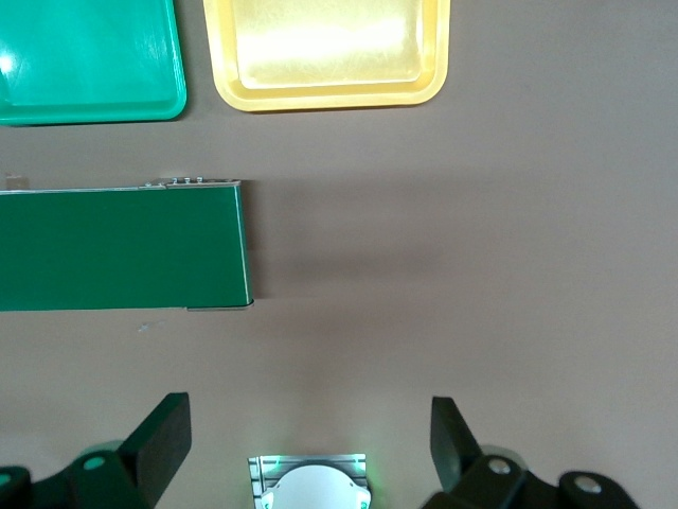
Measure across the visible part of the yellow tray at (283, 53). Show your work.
Real size ≈ 26.4 cm
Edges: (212, 55), (447, 55)
Apparent size = 447 - 212 = 235 px
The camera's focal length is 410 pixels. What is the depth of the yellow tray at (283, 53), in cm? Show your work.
Depth = focal length * real size / apparent size = 410 * 26.4 / 235 = 46.1 cm
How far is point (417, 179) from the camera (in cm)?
52.9
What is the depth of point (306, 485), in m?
0.655
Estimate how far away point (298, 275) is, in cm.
57.5
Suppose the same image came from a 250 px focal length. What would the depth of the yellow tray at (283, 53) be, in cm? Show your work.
Depth = focal length * real size / apparent size = 250 * 26.4 / 235 = 28.1 cm
